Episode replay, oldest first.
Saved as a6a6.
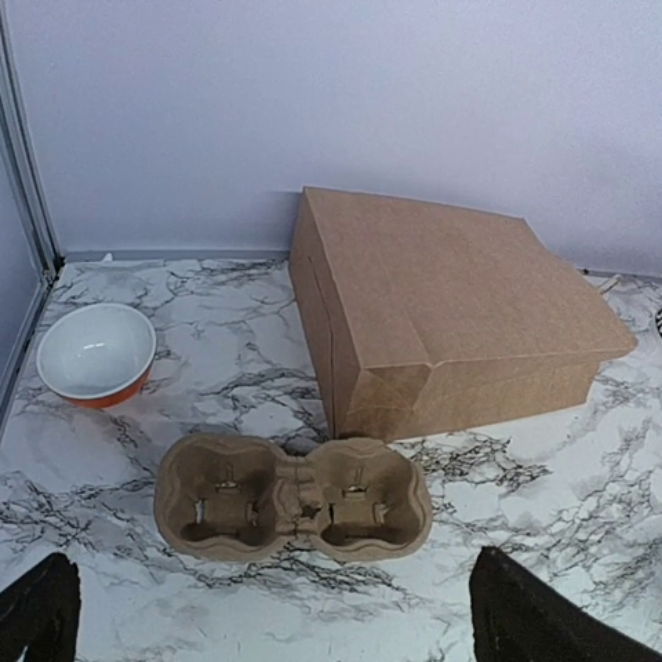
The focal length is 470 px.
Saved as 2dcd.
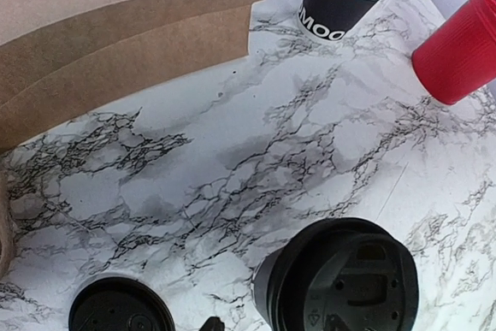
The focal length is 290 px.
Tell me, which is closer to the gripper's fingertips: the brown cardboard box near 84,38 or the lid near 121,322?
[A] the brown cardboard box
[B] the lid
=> [B] the lid
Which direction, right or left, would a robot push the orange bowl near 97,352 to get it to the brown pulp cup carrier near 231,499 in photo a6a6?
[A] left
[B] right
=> [B] right
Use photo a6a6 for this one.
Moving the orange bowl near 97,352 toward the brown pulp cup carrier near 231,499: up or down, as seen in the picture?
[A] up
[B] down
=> [B] down
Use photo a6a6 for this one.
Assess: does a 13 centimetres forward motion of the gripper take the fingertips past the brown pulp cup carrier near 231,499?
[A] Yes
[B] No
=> [B] No
